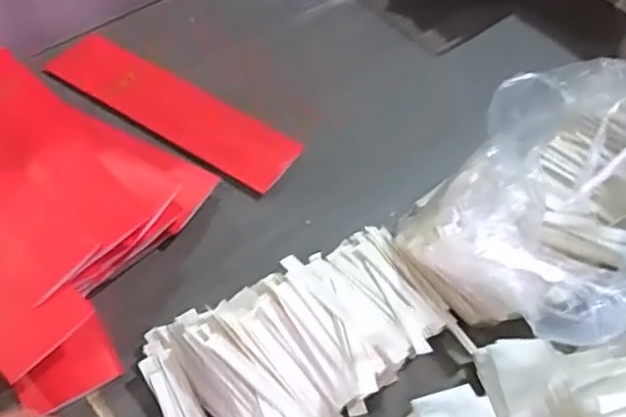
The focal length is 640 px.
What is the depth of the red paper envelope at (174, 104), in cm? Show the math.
Edges: (62, 51), (284, 174)
Physical size ≈ 25.9 cm
Size in pixels = √((284 − 62)² + (174 − 51)²) = 254 px
Distance from the camera = focal length × physical size ÷ size in pixels = 640 × 25.9 ÷ 254 = 65.3 cm
